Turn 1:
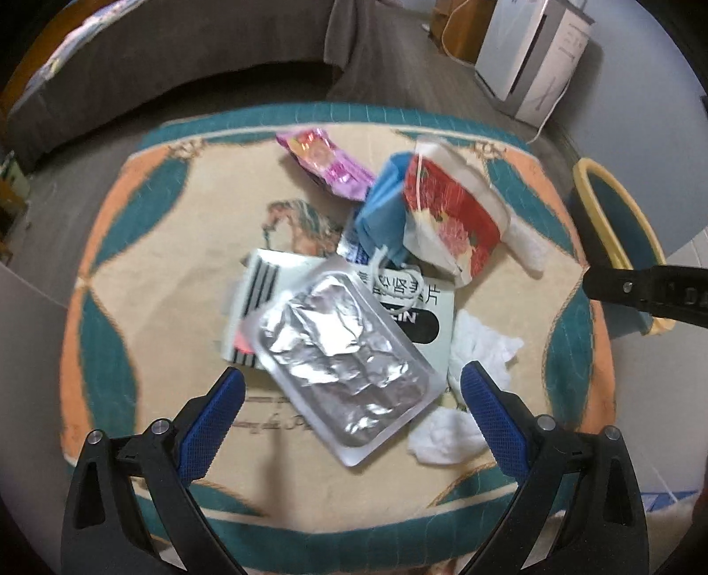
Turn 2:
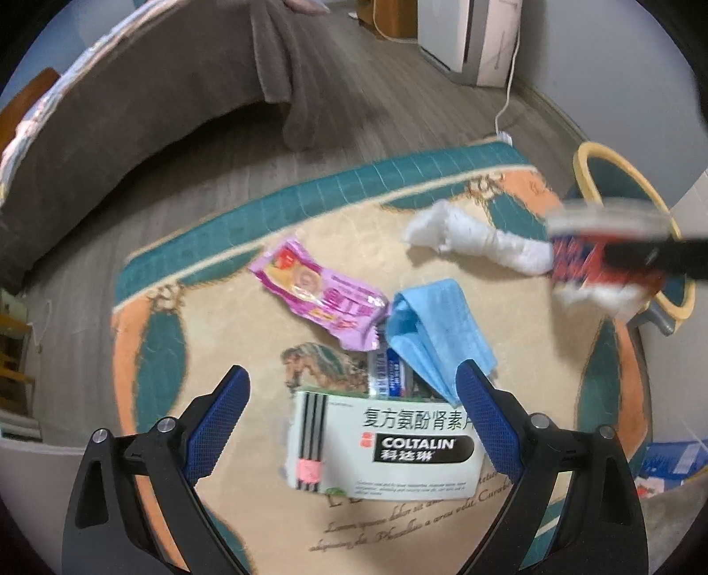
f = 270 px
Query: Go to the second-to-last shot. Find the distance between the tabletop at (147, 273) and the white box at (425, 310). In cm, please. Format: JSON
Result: {"answer_cm": 20.8}
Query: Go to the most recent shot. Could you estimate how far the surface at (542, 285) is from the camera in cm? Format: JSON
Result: {"answer_cm": 19.2}
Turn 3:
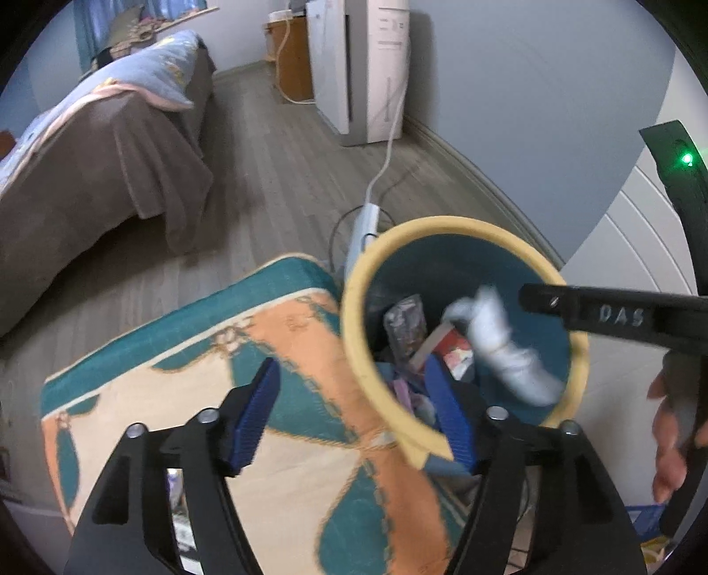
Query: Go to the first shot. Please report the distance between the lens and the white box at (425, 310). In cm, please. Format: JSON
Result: {"answer_cm": 15.4}
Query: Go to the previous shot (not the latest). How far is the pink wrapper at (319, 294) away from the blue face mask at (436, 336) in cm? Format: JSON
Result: {"answer_cm": 8.5}
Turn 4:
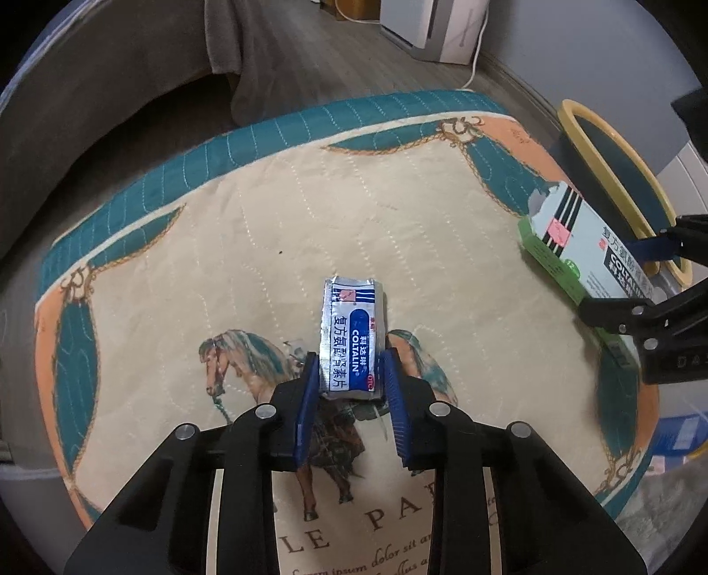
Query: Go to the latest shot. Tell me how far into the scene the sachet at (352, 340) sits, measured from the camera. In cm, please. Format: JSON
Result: {"answer_cm": 11.9}
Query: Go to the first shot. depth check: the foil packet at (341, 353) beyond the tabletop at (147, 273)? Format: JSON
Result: {"answer": false}
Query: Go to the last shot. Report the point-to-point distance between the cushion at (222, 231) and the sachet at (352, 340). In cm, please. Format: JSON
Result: {"answer_cm": 10.1}
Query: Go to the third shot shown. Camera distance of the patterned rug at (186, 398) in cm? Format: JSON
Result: {"answer_cm": 21.9}
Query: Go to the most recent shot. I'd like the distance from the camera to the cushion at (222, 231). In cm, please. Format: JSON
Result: {"answer_cm": 14.7}
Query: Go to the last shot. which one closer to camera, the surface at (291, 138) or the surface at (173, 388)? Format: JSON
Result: {"answer": "surface at (173, 388)"}
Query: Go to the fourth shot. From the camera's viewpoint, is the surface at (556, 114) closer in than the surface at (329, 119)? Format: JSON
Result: {"answer": false}
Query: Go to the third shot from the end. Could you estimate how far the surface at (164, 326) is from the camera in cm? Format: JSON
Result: {"answer_cm": 21.2}
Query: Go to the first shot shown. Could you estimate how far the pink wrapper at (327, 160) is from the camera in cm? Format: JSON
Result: {"answer_cm": 19.7}
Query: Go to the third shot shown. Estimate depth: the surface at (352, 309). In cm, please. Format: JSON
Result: {"answer_cm": 22.2}
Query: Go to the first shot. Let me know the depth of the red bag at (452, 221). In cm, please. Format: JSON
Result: {"answer_cm": 16.2}
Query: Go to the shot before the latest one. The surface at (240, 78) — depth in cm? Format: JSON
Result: {"answer_cm": 171.4}
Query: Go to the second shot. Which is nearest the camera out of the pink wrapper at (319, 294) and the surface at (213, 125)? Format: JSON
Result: {"answer": "pink wrapper at (319, 294)"}
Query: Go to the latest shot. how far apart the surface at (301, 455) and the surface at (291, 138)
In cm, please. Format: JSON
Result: {"answer_cm": 18.3}
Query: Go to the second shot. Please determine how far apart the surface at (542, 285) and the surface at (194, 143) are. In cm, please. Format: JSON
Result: {"answer_cm": 98.2}
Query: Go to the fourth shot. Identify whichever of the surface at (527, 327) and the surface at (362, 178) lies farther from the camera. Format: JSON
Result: {"answer": "surface at (362, 178)"}
